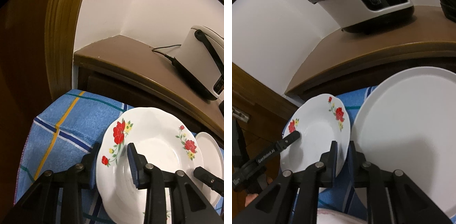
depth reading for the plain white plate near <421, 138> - 0.086 metres.
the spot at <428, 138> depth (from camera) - 0.082 metres.
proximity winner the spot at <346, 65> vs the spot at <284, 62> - The spot at <346, 65>.
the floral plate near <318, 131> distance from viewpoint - 0.187 metres.
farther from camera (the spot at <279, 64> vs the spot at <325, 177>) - The spot at <279, 64>.
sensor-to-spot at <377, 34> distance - 0.160 metres.
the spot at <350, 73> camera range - 0.190 metres.
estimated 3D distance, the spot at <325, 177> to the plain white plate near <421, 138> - 0.100 metres.
